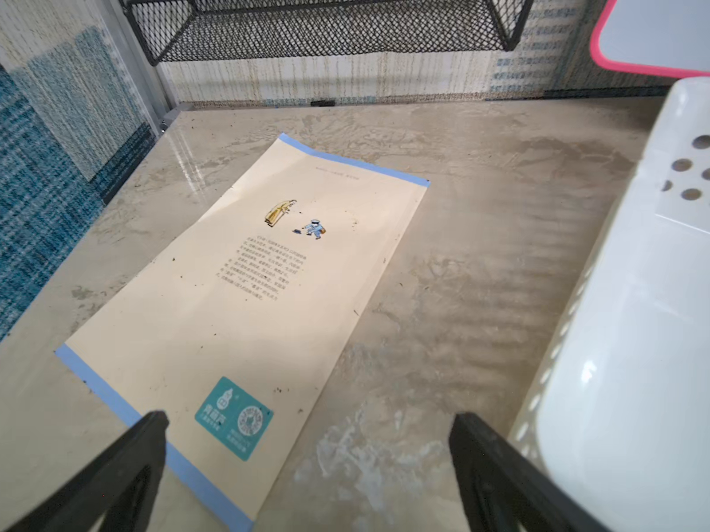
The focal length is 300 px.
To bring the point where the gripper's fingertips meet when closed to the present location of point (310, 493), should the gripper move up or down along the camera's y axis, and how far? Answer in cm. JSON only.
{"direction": "down", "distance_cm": 4.9}

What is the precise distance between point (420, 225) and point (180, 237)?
0.628 ft

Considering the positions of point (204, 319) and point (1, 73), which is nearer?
point (204, 319)

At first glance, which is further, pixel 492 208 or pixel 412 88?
pixel 412 88

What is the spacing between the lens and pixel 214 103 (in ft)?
1.217

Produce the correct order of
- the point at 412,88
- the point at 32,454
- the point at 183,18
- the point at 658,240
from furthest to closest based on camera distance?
the point at 412,88, the point at 183,18, the point at 658,240, the point at 32,454

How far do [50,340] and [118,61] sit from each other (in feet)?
1.080

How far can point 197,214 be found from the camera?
24.9 centimetres

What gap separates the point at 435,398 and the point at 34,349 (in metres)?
0.255

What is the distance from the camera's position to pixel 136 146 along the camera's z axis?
1.131 ft

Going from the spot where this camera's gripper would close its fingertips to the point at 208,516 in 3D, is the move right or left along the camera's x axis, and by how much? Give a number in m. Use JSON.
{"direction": "left", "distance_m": 0.053}

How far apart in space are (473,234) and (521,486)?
0.179 metres

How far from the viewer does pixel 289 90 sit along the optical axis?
1.194 ft

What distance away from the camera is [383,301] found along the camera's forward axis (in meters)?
0.197

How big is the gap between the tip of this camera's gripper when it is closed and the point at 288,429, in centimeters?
6.6

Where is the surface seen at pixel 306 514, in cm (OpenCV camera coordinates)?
(-2.2, 10.4, 13.3)

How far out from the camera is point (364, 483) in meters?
0.140

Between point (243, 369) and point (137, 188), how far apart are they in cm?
22.8

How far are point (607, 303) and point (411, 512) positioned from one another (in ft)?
0.356

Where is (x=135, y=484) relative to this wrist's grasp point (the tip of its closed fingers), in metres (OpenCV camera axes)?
(-0.045, 0.007, -0.022)

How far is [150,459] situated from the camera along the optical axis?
0.079 meters

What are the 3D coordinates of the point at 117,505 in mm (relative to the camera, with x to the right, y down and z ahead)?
(-60, 57, 69)

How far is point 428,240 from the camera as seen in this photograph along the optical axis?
227 millimetres

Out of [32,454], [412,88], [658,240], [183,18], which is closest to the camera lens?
[32,454]

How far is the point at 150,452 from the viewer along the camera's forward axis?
79 millimetres

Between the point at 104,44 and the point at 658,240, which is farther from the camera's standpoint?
the point at 104,44

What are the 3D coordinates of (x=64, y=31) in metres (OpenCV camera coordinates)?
(-0.303, -0.230, 0.265)
